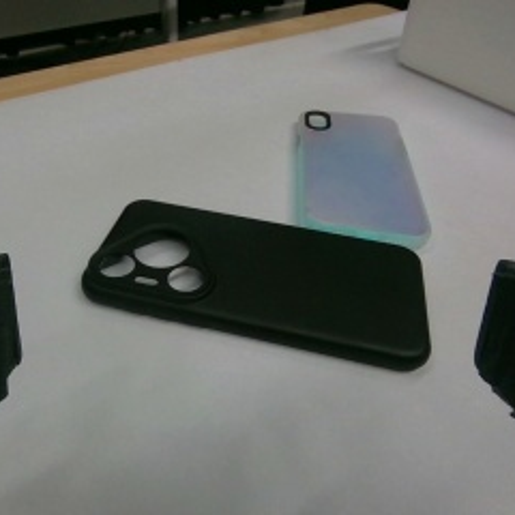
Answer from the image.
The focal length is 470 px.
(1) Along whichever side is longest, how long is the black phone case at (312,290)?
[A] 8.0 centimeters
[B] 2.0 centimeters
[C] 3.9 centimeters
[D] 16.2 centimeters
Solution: D
